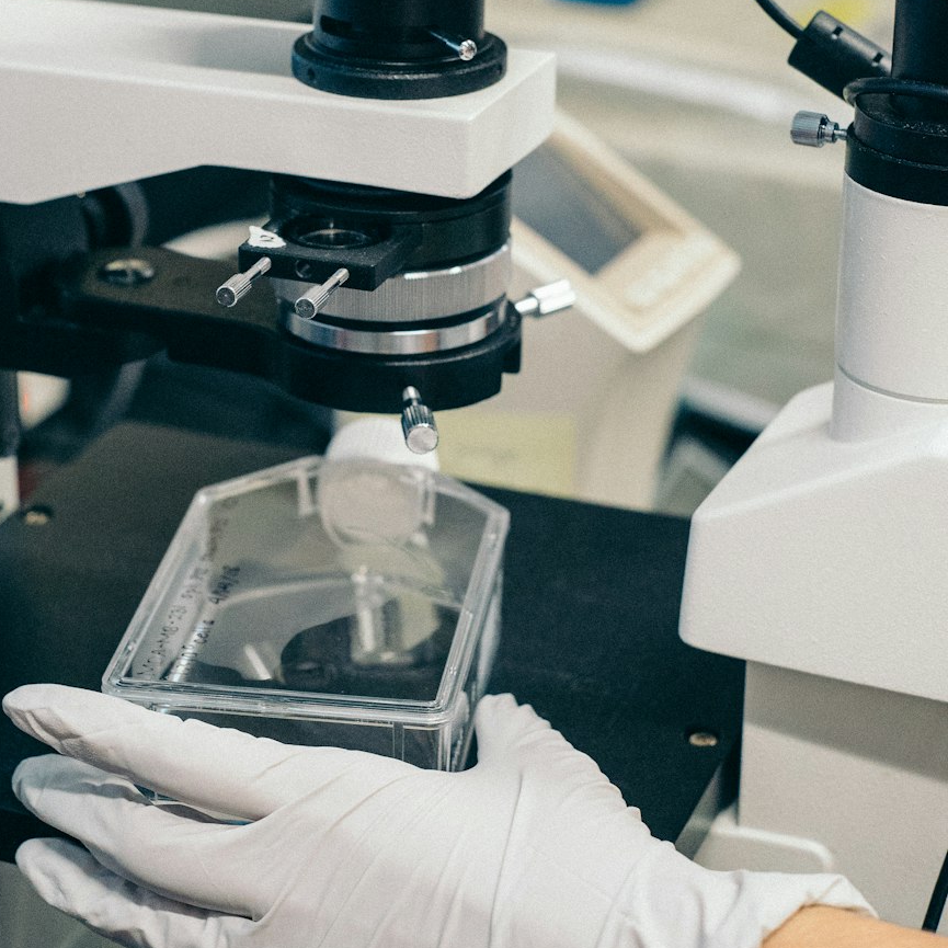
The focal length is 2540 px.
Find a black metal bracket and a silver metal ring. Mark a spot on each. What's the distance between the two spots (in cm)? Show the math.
Black metal bracket: at (261, 341), depth ≈ 73.9 cm
Silver metal ring: at (415, 292), depth ≈ 69.1 cm
Gap in the image plane ≈ 4.7 cm
Depth gap = 73.9 - 69.1 = 4.8 cm
Distance = √(gap in the image plane² + depth gap²) = √(4.7² + 4.8²) = 6.7 cm
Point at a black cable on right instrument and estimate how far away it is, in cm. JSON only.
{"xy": [824, 31], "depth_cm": 69.8}
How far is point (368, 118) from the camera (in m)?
0.676
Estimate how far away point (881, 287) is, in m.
0.656
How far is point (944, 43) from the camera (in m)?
0.640
